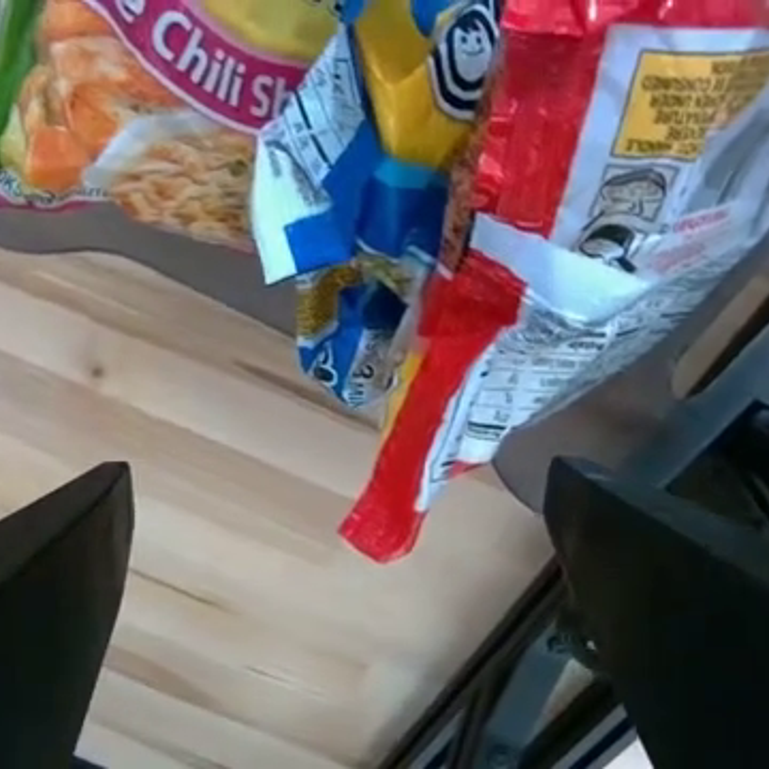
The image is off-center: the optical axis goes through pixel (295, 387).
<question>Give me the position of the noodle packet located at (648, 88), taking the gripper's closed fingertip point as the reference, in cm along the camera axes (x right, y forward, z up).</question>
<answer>(3.8, -1.7, 5.8)</answer>
